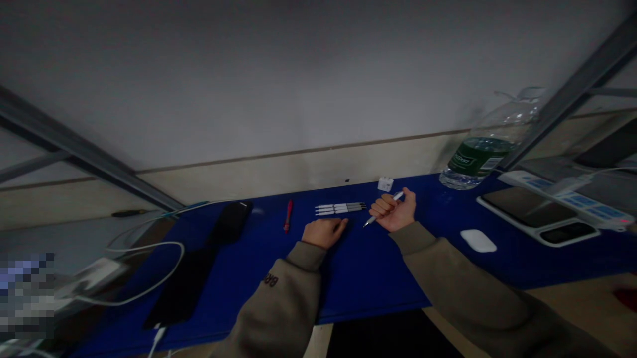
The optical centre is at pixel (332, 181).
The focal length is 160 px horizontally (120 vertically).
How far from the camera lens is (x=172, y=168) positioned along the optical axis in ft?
1.412

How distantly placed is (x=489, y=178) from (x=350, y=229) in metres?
0.543

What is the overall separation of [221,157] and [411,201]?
48.2cm

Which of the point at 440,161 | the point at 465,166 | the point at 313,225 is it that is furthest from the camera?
the point at 440,161

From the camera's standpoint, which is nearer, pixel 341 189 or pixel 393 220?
pixel 393 220

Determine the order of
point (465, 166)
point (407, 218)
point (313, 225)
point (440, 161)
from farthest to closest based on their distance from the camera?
1. point (440, 161)
2. point (465, 166)
3. point (313, 225)
4. point (407, 218)

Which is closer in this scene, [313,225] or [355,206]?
[313,225]

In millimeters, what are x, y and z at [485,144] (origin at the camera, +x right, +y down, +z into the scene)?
(414, -132, 438)

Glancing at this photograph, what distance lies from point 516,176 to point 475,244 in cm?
34.9

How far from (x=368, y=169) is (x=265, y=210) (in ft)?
1.201

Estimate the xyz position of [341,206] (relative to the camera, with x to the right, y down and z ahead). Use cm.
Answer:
(2.7, 9.8, 46.8)

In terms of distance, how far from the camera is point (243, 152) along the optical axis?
0.410m

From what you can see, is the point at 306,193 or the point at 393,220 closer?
the point at 393,220

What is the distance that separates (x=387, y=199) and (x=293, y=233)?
0.855ft

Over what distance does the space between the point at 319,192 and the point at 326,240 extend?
250 mm

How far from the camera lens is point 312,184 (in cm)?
54.7

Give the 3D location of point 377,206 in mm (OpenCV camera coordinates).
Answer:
(103, 78, 372)

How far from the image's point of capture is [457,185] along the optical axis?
0.501 meters

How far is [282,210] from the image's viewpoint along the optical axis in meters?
0.485

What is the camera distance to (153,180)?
0.460m

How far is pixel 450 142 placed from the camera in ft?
1.560

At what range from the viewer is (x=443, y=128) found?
0.442m

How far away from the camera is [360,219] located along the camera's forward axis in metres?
0.420
